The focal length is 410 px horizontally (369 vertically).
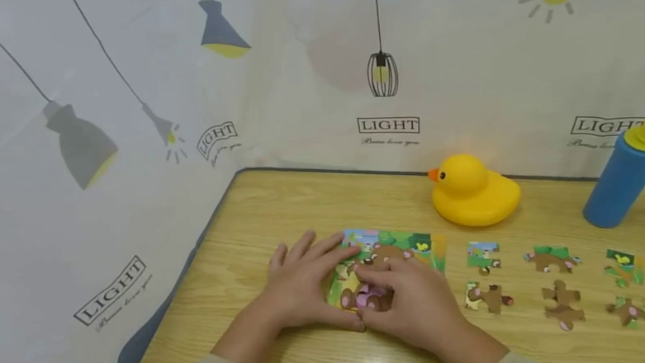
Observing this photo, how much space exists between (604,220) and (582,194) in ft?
0.231

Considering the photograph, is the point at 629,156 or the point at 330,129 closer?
the point at 629,156

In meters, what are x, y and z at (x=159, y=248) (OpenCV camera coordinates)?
(-0.209, 0.096, 0.543)

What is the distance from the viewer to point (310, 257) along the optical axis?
57.4 cm

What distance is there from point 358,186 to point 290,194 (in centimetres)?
11.5

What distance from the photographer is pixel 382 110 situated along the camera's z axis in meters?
0.592

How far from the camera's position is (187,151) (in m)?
0.597

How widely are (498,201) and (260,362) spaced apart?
1.247 feet

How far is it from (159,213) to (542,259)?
0.497 metres

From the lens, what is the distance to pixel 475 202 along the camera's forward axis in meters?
0.563

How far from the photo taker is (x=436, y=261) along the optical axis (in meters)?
0.554

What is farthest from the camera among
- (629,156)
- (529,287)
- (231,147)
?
(231,147)

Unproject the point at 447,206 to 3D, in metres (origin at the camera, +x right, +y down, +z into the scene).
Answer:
(0.175, 0.038, 0.573)

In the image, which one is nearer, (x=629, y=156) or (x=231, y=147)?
(x=629, y=156)

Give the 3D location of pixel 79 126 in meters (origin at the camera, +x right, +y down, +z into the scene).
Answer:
(-0.222, -0.056, 0.388)

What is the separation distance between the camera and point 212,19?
529mm

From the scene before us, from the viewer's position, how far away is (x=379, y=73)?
54.6 centimetres

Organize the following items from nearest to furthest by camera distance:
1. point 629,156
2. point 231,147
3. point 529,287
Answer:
1. point 629,156
2. point 529,287
3. point 231,147

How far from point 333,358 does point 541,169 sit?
42.2 centimetres

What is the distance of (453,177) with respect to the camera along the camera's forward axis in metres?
0.563

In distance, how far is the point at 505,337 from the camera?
1.534 feet

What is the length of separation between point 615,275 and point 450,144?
28.0 cm
